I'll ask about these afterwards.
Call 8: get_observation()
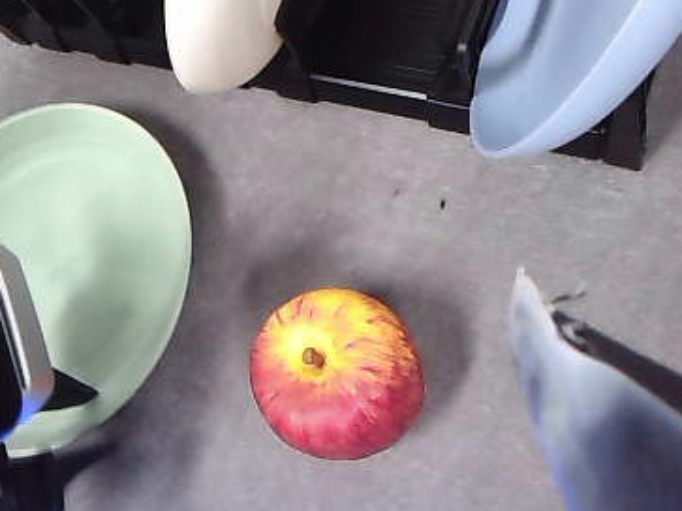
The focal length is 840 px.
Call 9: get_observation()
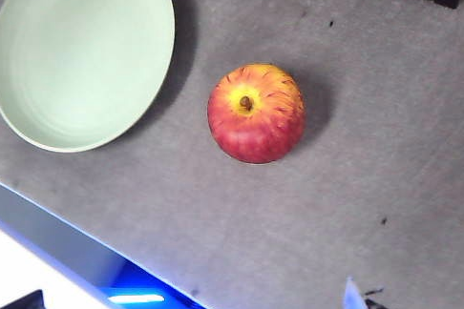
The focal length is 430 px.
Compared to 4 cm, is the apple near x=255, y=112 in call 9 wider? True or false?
True

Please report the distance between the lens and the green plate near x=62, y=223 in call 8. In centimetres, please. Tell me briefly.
Looking through the camera, the green plate near x=62, y=223 in call 8 is about 51.1 cm away.

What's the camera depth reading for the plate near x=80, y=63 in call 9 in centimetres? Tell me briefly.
Along the camera's viewing axis, the plate near x=80, y=63 in call 9 is 42.0 cm out.

